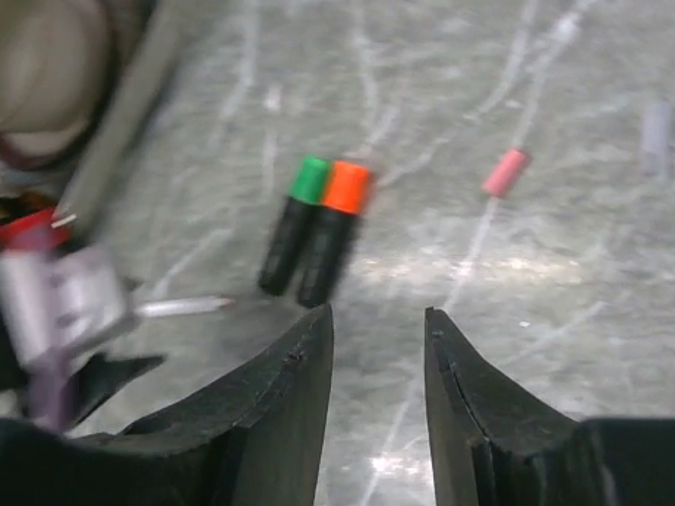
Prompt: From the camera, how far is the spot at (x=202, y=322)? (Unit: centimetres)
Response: About 48.3 cm.

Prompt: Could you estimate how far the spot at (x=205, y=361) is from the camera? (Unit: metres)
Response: About 0.476 m.

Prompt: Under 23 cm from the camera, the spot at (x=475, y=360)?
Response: Yep.

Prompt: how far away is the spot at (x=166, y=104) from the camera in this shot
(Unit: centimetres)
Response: About 55.0 cm.

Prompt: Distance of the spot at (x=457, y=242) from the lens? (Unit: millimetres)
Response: About 360 mm.

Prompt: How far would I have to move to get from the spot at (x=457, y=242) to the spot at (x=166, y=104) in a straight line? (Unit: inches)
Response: About 12.9 in.

